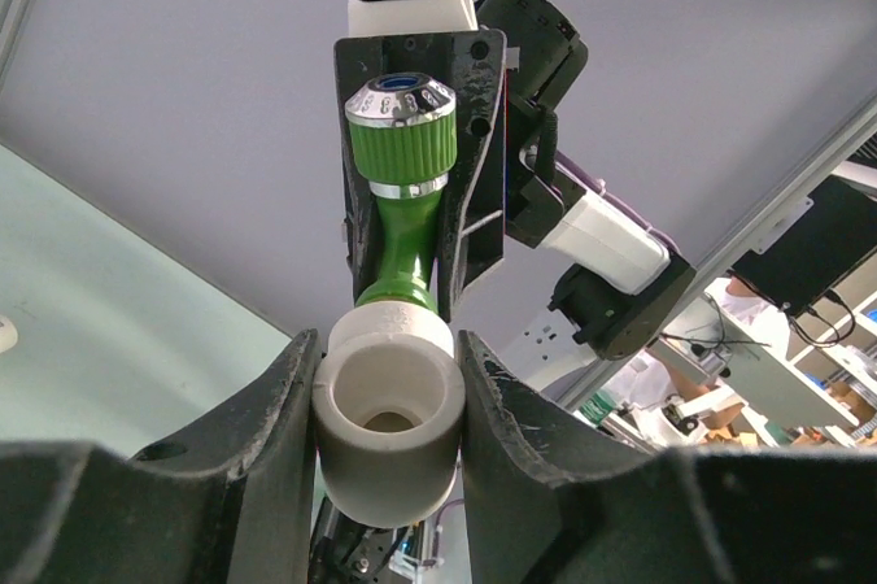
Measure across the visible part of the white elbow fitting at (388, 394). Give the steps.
Real size ≈ 5.1 cm
Edge pixels: (388, 301), (388, 527)
Size in the image = 527 − 301 = 226 px
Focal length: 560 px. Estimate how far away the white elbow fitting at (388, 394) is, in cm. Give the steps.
Distance from the camera = focal length × real size / size in the image = 560 × 5.1 / 226 = 12.6 cm
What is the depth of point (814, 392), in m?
0.959
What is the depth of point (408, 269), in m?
0.190
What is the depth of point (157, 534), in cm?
4.8
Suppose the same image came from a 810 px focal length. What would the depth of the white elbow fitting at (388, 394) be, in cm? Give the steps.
Distance from the camera = focal length × real size / size in the image = 810 × 5.1 / 226 = 18.3 cm
